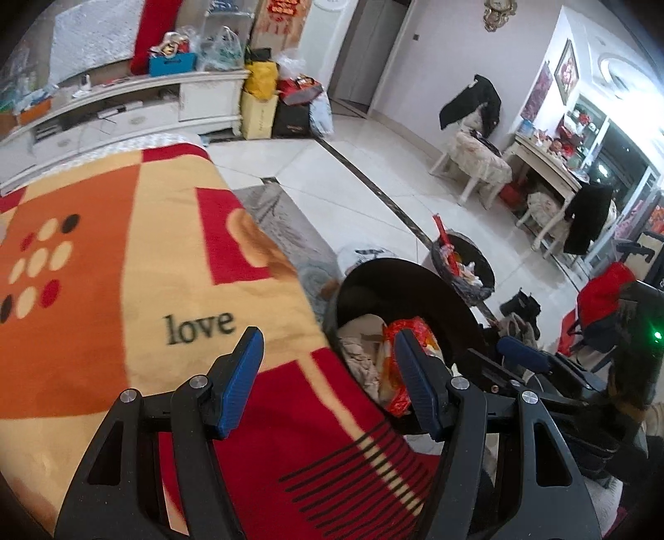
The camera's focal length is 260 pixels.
- Quick one: depth of the point at (345, 135)?
- approx. 206.6 centimeters
- Give me the range from the camera to the point at (161, 359).
- approx. 14.5 centimeters
- whats closer to the camera the point at (537, 233) or the point at (359, 268)
- the point at (359, 268)
